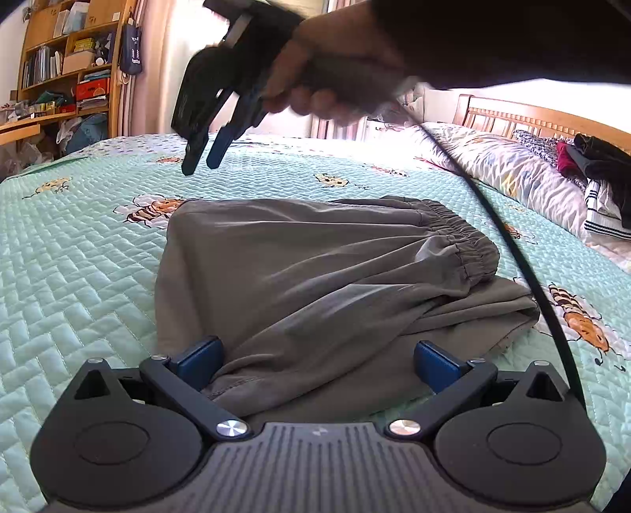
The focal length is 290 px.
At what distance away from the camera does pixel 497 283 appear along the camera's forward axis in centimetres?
21.0

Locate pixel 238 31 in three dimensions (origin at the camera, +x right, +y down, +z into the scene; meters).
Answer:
(-0.056, -0.167, 0.146)

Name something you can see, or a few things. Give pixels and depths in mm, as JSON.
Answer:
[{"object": "grey shorts", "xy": [316, 276], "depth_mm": 167}, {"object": "bee quilt", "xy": [79, 257], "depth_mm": 196}]

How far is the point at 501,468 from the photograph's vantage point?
0.133ft

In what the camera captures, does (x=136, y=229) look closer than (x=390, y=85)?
No

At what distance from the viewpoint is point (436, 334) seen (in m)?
0.16

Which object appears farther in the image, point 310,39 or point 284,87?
point 284,87

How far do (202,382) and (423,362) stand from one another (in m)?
0.10

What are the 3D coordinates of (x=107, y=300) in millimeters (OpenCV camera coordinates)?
(-141, 18, 159)

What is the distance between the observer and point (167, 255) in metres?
0.18

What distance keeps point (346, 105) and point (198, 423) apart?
0.20m

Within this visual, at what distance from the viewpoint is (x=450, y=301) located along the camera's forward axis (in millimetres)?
183

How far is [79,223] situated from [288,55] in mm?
287

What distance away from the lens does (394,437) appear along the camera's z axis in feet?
0.19

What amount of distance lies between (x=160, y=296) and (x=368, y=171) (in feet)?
2.22

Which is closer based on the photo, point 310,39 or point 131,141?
point 310,39

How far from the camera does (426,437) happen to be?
5.9 centimetres

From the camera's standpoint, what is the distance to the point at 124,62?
129.7 centimetres
